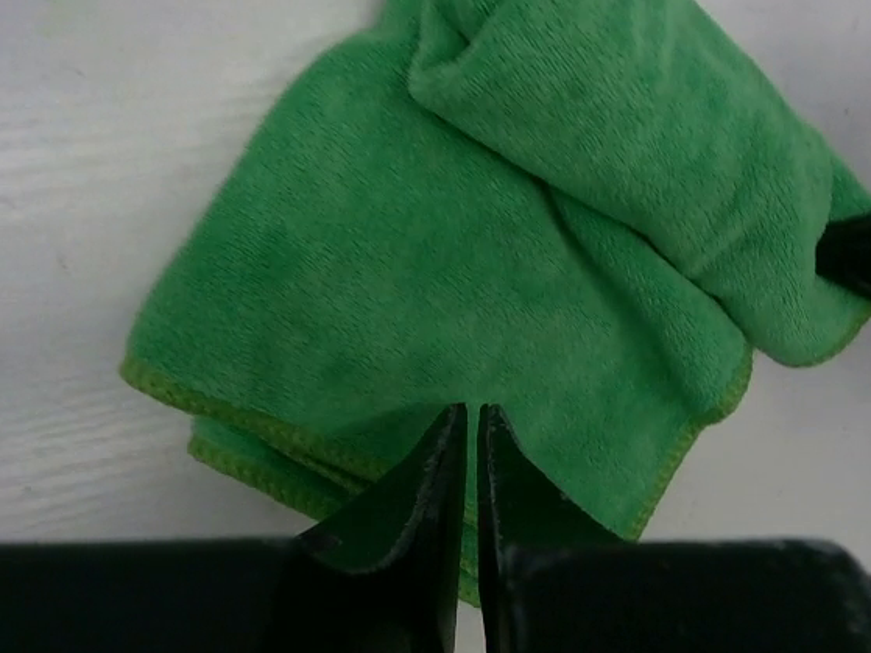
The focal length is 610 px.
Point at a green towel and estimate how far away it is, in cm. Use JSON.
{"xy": [379, 273], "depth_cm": 14.1}
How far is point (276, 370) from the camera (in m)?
0.133
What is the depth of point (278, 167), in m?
0.128
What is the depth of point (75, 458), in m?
0.145
